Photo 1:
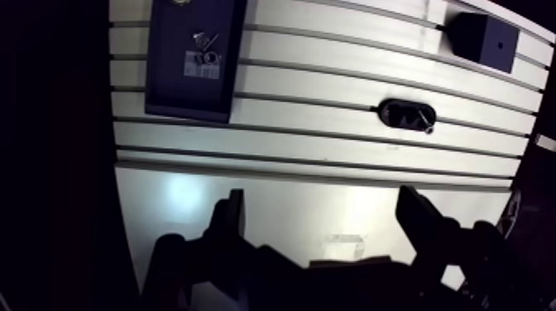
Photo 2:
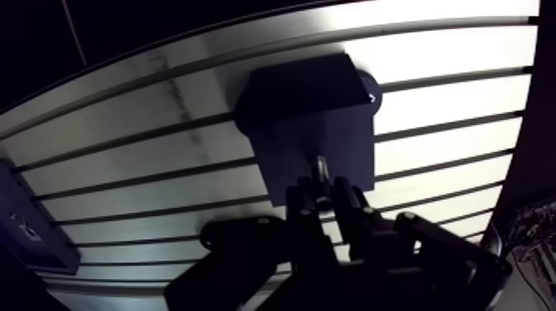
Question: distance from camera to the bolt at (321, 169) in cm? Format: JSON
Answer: {"estimate_cm": 19}

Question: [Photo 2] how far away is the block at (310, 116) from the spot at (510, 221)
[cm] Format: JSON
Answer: {"estimate_cm": 241}

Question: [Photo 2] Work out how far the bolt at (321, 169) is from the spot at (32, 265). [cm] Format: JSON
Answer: {"estimate_cm": 51}

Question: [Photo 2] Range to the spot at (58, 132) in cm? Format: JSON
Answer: {"estimate_cm": 27}

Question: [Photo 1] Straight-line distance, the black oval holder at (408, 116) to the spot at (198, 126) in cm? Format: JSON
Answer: {"estimate_cm": 33}

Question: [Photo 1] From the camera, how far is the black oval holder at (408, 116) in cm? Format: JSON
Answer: {"estimate_cm": 46}

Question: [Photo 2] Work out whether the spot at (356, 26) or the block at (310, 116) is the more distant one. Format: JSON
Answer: {"estimate": "spot at (356, 26)"}

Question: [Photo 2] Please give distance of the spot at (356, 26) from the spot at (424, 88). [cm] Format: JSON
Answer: {"estimate_cm": 8}

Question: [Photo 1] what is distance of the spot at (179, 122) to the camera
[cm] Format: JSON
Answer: {"estimate_cm": 47}

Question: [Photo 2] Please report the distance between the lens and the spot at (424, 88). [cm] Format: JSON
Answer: {"estimate_cm": 24}

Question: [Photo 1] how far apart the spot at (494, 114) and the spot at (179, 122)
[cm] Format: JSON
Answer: {"estimate_cm": 56}

